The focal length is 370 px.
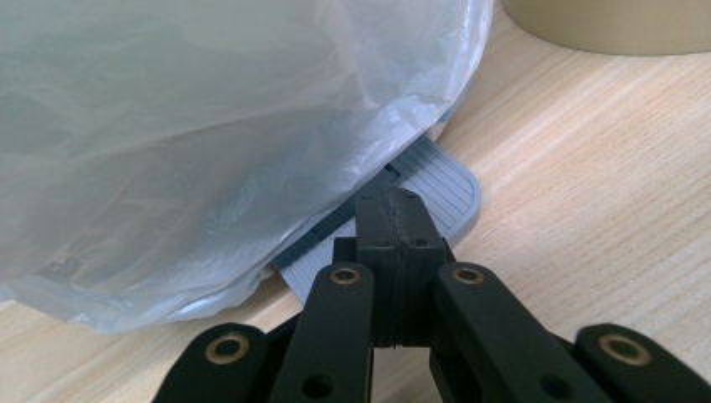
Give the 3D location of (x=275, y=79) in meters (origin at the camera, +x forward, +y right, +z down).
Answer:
(0.066, -0.014, -0.022)

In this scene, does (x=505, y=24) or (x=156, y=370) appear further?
(x=505, y=24)

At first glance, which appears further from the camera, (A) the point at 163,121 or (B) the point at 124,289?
(B) the point at 124,289

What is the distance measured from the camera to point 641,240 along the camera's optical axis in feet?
0.335

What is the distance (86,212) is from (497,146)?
12.7cm

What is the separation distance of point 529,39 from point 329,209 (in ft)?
0.420

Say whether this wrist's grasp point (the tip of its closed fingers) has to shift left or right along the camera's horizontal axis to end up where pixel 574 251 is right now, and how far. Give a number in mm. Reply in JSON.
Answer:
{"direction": "right", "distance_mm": 55}

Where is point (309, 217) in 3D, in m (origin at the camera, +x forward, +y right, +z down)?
(0.106, -0.014, 0.005)

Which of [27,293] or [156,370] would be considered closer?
[27,293]

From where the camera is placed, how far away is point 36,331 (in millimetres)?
162

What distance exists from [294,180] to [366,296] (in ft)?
0.158

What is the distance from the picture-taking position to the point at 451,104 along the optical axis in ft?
0.343

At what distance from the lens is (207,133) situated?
71mm

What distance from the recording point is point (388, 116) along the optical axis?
3.98 inches

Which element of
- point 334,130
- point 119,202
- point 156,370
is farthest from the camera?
point 156,370

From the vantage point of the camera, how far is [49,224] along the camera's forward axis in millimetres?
68

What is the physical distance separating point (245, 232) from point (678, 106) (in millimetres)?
146

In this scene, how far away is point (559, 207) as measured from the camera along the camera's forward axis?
115 mm

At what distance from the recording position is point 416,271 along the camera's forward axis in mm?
70

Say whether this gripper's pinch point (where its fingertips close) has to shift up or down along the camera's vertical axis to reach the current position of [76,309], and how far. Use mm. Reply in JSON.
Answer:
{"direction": "down", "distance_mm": 23}

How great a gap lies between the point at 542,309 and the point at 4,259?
12.5 cm

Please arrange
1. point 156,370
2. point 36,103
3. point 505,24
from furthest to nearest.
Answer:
point 505,24 → point 156,370 → point 36,103

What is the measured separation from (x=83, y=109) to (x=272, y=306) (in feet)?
0.295

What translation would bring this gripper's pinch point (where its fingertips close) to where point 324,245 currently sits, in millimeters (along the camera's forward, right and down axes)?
(5, -20, 7)

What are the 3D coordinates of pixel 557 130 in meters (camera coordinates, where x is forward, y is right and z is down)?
(0.132, 0.073, -0.026)

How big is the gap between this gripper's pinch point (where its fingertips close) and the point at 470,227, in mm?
28

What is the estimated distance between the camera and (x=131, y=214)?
0.253 feet
